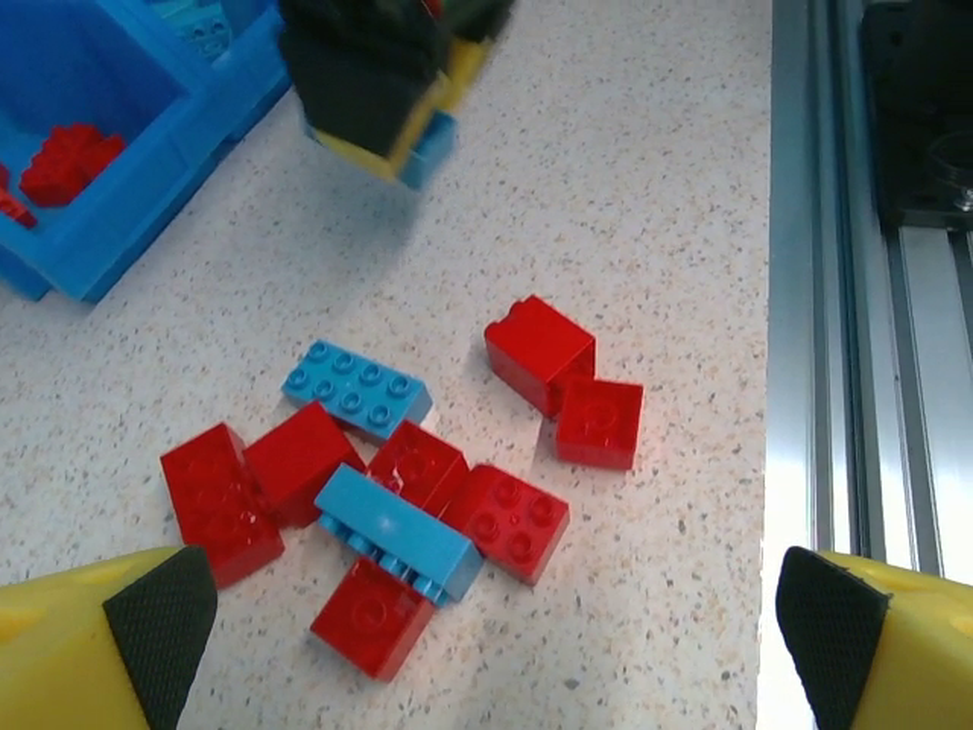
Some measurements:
To make the small square red plastic brick near (602,409)'s bounding box enclose the blue brick near (367,394) as well, do you extend it on the right or left side?

left

In pixel coordinates where y counts downward from the top row, which of the red lego near (373,619) or the small square red plastic brick near (602,409) has the smaller y value?

the small square red plastic brick

Reading the objects left to right like words in a sentence, does the small square red plastic brick near (602,409) come after or before the blue brick near (367,394)?

after

